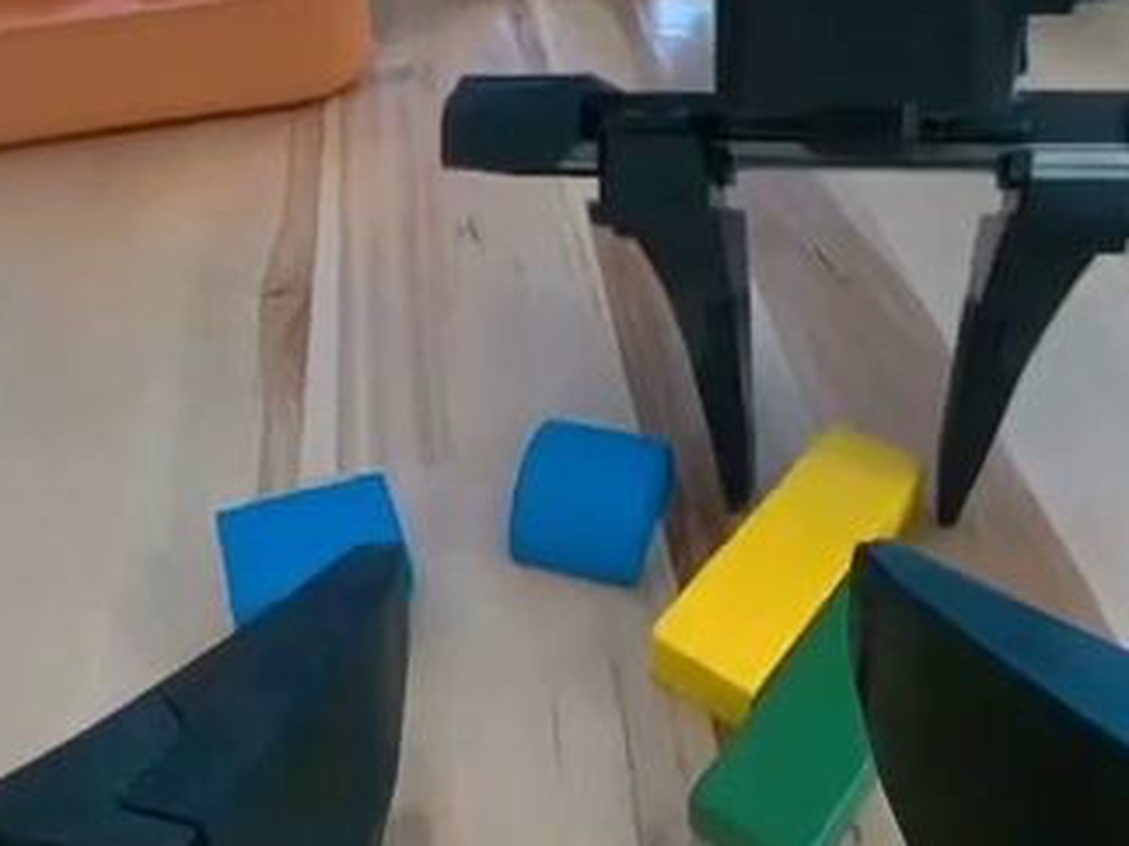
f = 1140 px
If the camera had to face the yellow bar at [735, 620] squarely, which way would it rotate, left or right?
Answer: right
If your gaze crosses the photo side to side and lands on the yellow bar later than the blue cube at [284, 533], which edge is it heading toward, right or left?
Answer: right
If the blue cube at [284, 533] were pushed to the left in the image, would it end up nearer the photo's centre?
Answer: no
